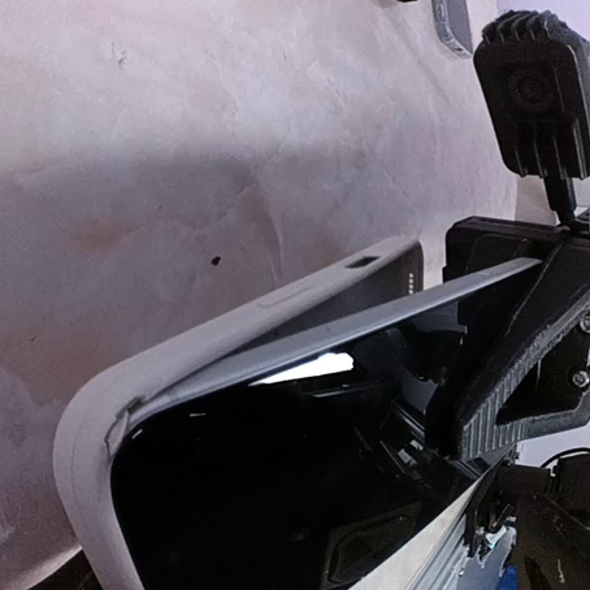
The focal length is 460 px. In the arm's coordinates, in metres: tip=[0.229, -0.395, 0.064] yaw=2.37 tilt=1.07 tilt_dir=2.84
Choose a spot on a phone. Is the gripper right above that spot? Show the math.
Phone: at (450, 5)
Spot straight below the gripper: (339, 527)
Offset right in the image ≈ 0.236 m
Offset up in the image ≈ 0.268 m
Image right, in the arm's axes = (cos(yaw), sin(yaw)) = (cos(2.37), sin(2.37)) = (-0.717, 0.697)
Image up, in the arm's axes = (-sin(yaw), cos(yaw)) = (-0.697, -0.717)
Move = offset right × image right + offset up × image up = 0.236 × (-0.717, 0.697) + 0.268 × (-0.697, -0.717) = (-0.356, -0.028) m
Target = tip + move = (0.229, -0.395) + (-0.356, -0.028) = (-0.127, -0.423) m
Distance to move = √((-0.356)² + (-0.028)²) = 0.357 m
Lined up (within 0.02 m)? 0.357 ≥ 0.02, so no
